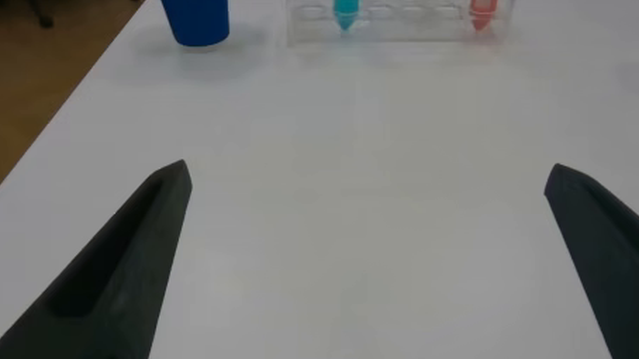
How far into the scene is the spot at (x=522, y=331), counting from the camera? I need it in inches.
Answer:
About 9.5 in from the camera.
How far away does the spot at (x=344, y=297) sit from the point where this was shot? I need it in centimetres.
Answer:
Its depth is about 26.0 cm.
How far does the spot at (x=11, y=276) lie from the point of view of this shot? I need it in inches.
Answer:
I'd say 10.9 in.
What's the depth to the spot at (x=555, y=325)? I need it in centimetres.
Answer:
Somewhere near 24.3 cm.
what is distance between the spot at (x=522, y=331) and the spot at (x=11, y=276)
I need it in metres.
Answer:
0.300 m
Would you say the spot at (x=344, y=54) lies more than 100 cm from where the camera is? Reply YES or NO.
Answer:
NO.
